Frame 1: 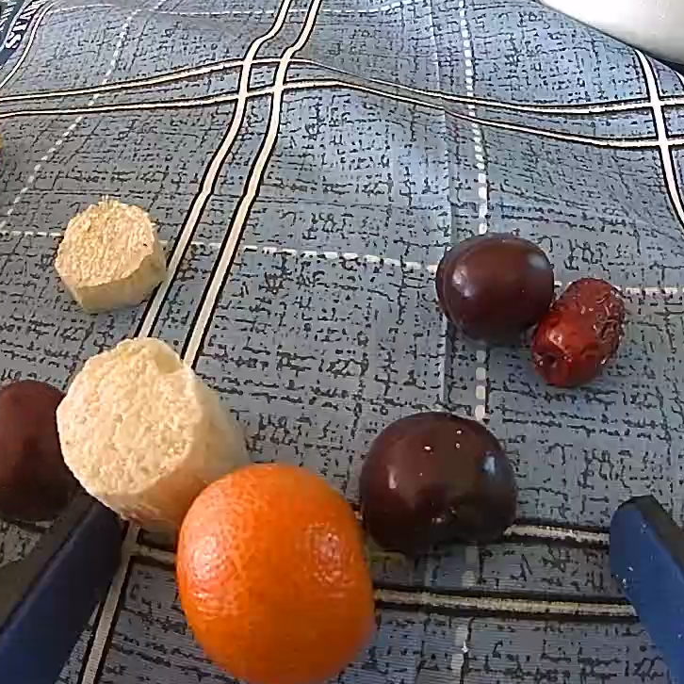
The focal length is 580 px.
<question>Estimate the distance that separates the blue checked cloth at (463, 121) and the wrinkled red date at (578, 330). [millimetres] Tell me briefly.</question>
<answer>Roughly 97 mm in a straight line.</answer>
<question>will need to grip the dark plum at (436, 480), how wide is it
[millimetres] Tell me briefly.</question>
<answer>About 28 mm.</answer>
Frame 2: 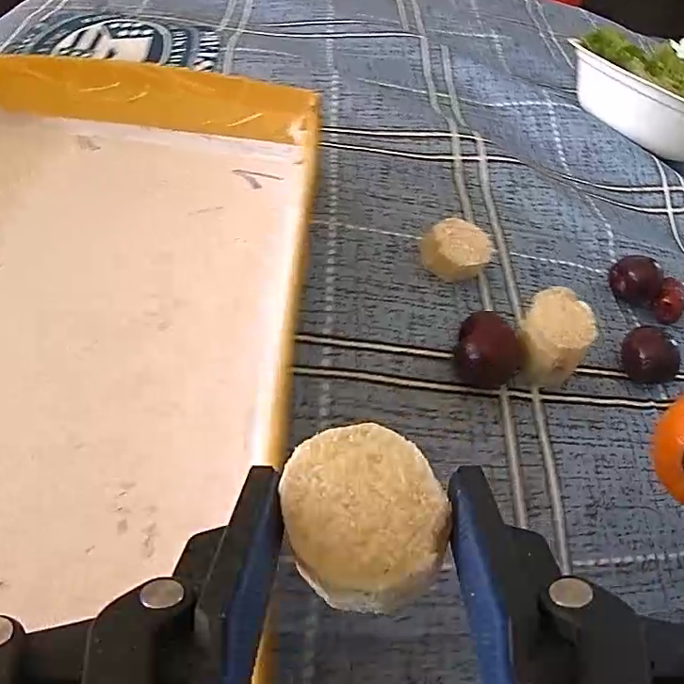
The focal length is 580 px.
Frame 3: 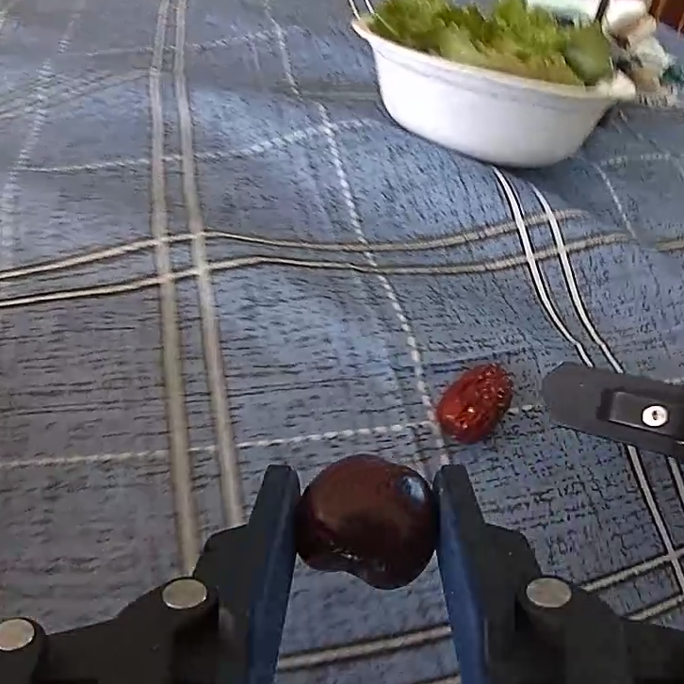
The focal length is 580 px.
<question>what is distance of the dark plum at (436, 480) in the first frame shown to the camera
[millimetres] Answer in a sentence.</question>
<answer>It's 99 mm away.</answer>
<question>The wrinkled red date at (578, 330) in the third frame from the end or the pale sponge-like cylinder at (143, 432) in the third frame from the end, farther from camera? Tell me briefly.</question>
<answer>The wrinkled red date.</answer>
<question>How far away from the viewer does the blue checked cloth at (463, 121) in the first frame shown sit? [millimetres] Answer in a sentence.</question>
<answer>It's roughly 186 mm from the lens.</answer>
